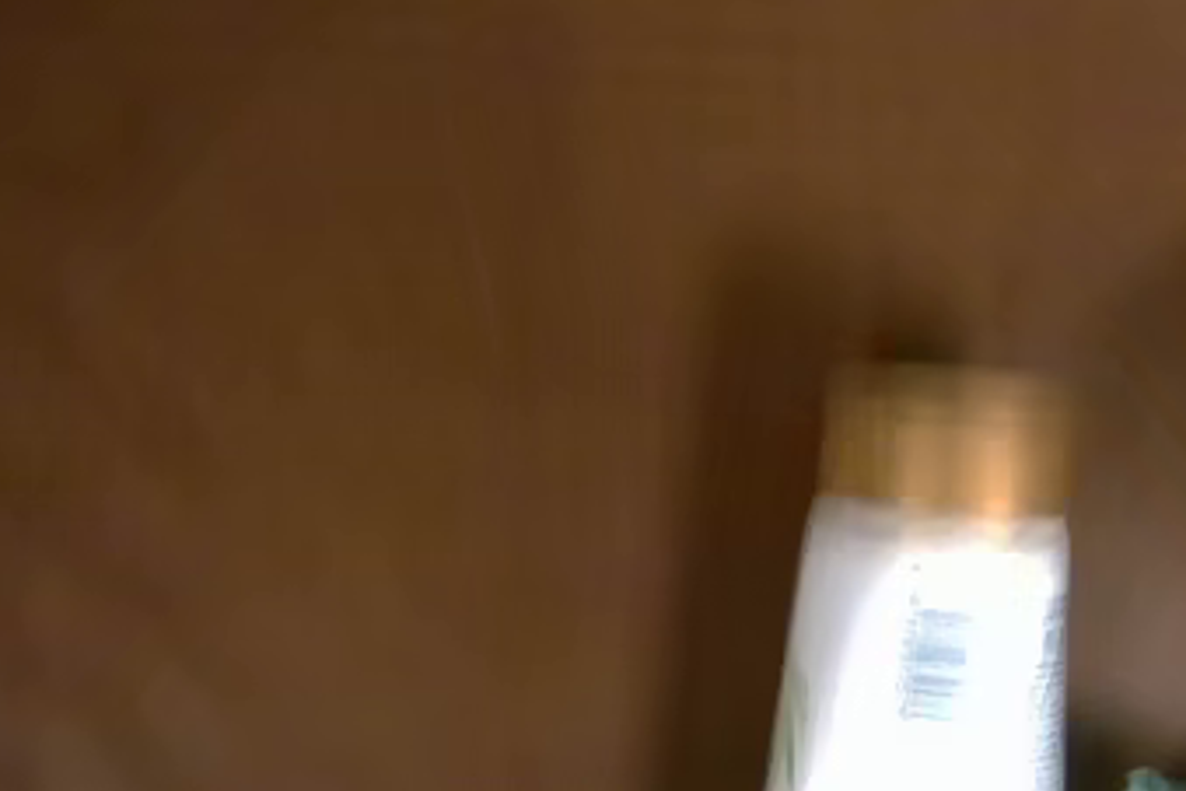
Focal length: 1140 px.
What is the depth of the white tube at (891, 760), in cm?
21.8
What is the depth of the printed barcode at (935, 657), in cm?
21.1
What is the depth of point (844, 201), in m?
0.246
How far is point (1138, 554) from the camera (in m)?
0.250
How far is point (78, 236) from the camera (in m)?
0.241
